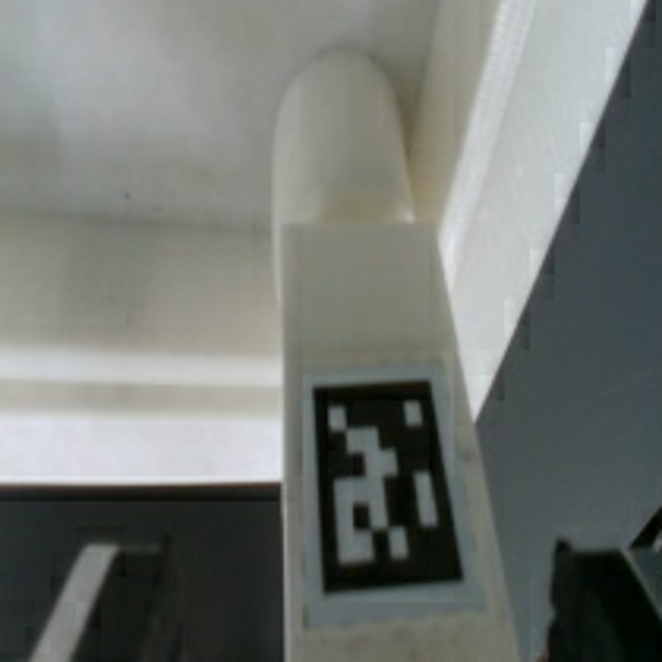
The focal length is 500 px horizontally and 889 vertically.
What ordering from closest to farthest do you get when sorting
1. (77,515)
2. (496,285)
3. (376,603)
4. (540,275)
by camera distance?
(376,603)
(496,285)
(540,275)
(77,515)

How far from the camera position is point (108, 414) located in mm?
126

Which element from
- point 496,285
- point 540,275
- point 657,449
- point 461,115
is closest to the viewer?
point 461,115

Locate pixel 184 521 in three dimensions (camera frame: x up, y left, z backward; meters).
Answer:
(-0.046, 0.063, -0.214)

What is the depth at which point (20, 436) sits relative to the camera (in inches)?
4.97

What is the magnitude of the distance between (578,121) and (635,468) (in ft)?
0.563

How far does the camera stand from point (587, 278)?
0.167 m

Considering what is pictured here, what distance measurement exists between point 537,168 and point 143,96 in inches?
3.54

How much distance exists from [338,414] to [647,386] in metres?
0.174

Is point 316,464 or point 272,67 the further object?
point 272,67

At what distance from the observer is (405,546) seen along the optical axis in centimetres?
7.4

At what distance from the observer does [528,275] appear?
12.0 centimetres

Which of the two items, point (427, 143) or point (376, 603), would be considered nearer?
point (376, 603)

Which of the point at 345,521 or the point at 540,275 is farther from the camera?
the point at 540,275

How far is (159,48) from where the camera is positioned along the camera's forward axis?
0.372 feet

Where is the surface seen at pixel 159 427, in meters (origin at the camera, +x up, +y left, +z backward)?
(-0.014, 0.045, -0.130)

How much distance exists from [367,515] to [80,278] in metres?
0.089

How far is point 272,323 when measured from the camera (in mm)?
131

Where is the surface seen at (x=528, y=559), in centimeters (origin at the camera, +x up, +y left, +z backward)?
(-6.9, -10.5, -26.7)

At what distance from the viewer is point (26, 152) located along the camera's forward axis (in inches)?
4.83

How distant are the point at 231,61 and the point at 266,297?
3.6 centimetres

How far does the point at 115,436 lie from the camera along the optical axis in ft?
0.425

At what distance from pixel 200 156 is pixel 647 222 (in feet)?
0.450
